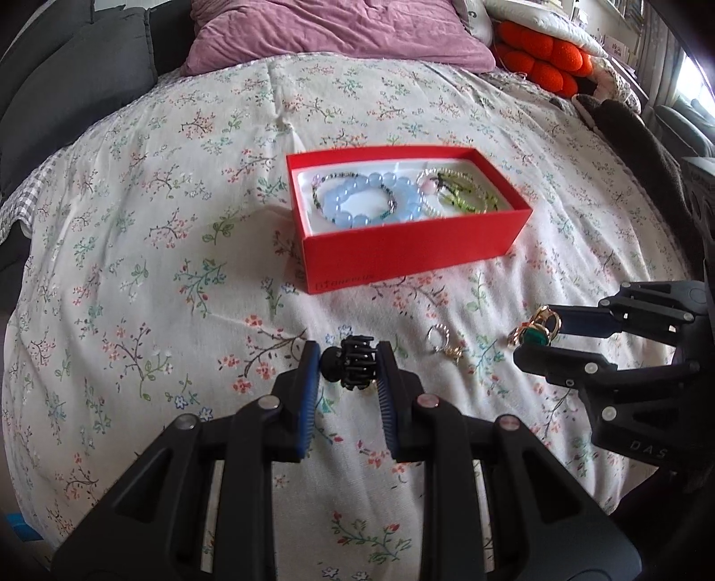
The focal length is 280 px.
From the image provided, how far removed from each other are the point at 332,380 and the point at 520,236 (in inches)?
8.99

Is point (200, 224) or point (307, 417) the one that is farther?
point (200, 224)

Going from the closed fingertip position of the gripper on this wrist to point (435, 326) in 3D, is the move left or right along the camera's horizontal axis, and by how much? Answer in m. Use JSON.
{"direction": "right", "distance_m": 0.062}

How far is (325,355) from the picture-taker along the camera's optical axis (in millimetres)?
115

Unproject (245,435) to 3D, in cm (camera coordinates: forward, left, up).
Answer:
(6.3, 2.7, -4.2)

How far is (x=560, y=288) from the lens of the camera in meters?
0.20

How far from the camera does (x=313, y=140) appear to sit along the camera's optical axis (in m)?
0.29

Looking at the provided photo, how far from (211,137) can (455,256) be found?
0.33m

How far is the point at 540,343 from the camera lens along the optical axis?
121 millimetres

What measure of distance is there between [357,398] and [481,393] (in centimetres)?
8.3

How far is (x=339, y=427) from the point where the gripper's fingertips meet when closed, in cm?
5.1

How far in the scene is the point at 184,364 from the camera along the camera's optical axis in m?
0.15

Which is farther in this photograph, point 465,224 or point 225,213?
point 225,213

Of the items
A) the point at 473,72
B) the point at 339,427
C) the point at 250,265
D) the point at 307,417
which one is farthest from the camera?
the point at 473,72

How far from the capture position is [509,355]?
17.3 cm

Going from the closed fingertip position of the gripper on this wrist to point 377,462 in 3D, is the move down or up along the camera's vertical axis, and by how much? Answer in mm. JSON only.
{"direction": "down", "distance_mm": 70}

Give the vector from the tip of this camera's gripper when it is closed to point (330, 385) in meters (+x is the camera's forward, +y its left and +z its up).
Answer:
(0.026, 0.009, -0.028)

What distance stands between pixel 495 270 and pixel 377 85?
341 mm

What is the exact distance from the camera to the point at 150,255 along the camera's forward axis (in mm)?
198

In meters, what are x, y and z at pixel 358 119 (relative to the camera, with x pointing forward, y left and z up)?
(0.322, -0.017, 0.215)

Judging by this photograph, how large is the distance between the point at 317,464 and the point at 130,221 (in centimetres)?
28.6

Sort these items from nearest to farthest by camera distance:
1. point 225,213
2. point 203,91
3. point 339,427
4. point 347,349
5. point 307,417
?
point 307,417 → point 347,349 → point 339,427 → point 225,213 → point 203,91

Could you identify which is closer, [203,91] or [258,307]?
[258,307]

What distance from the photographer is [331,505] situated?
0.12 metres

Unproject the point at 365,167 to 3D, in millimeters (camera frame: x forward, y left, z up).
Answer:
(211, -16, 93)

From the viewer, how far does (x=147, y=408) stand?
0.434 ft

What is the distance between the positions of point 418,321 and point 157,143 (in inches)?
15.97
